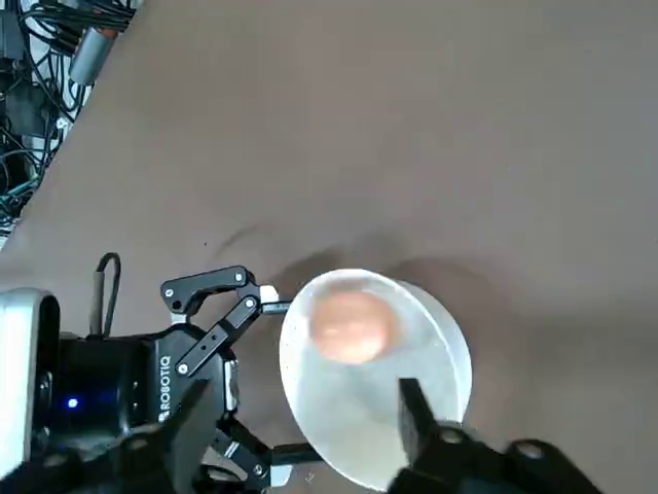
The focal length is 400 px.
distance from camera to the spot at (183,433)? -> About 4.5in.
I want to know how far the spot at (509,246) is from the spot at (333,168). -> About 5.3in.
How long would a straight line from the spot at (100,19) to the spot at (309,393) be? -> About 22.6in.
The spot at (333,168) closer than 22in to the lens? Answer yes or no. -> Yes.
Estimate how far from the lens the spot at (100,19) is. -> About 21.1in.
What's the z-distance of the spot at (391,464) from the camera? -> About 9.0in.
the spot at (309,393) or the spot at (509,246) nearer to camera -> The spot at (509,246).
